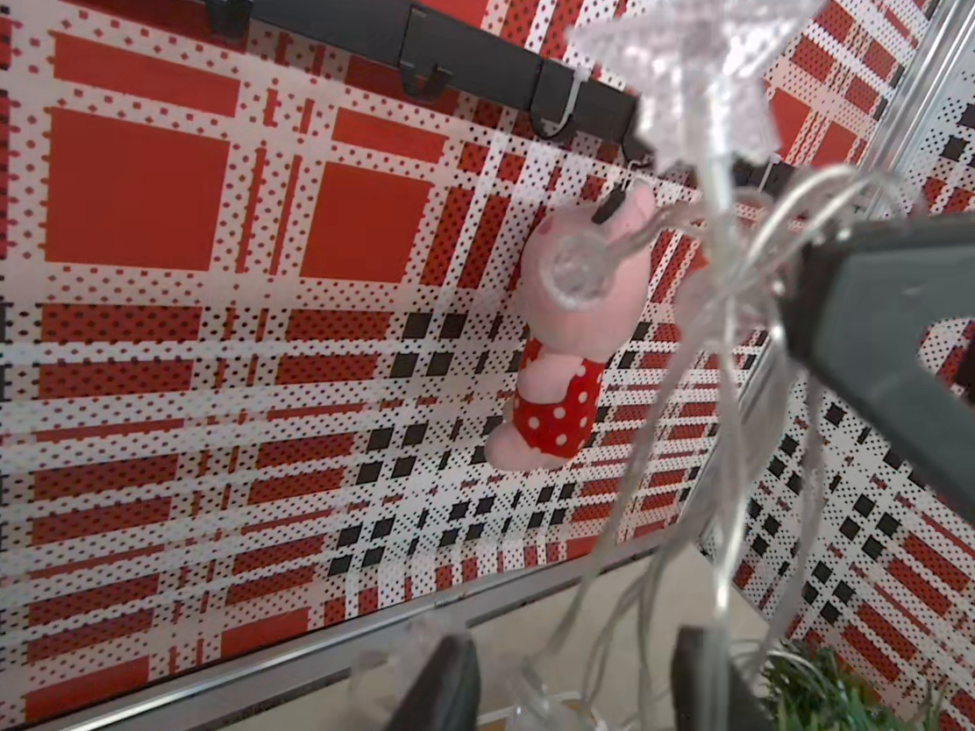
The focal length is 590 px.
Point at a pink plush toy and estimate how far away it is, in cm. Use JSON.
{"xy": [542, 433], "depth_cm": 41.5}
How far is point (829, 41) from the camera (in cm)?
53.9
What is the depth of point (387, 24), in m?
0.272
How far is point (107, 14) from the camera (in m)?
0.244
